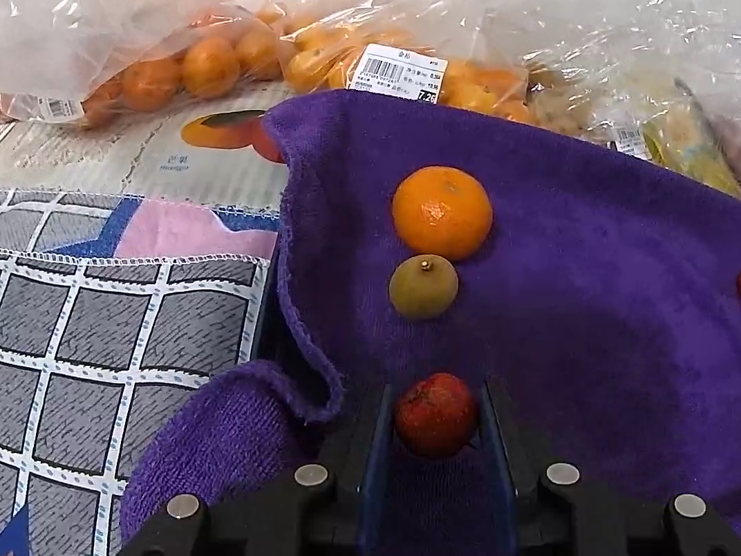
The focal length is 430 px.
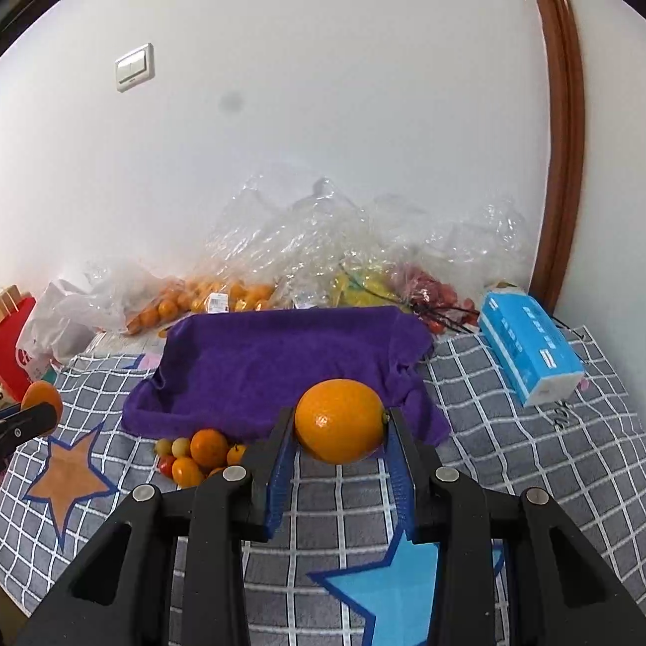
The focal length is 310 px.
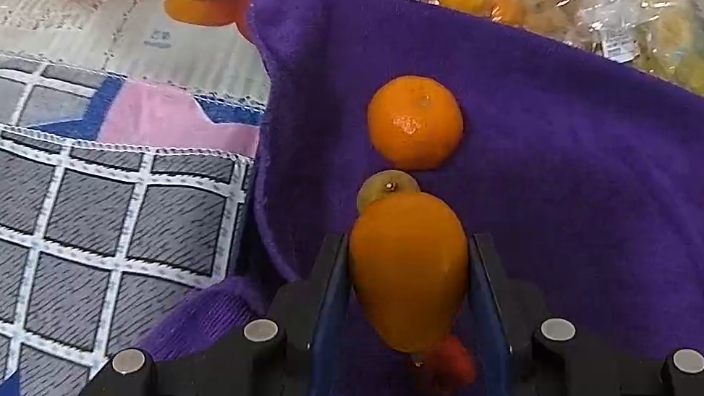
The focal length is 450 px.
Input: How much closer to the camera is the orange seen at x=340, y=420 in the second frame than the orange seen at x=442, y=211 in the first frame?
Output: 0.062 metres.
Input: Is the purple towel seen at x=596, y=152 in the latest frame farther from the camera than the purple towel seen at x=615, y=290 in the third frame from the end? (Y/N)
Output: Y.
